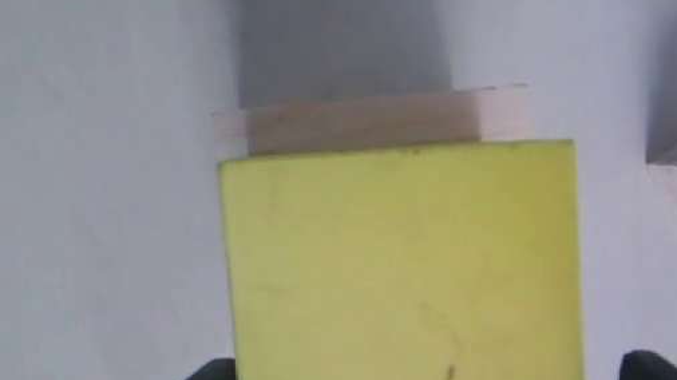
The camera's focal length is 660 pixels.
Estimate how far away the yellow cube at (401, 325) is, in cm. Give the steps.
True span ≈ 5.9 cm
Edge pixels: (236, 340), (580, 309)
Apparent span = √((580 − 236)² + (340 − 309)²) = 345 px
Depth = focal length × true span / apparent span = 660 × 5.9 / 345 = 11.3 cm
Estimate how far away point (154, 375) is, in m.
0.241
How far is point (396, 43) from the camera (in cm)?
24.2
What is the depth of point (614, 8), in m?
0.257
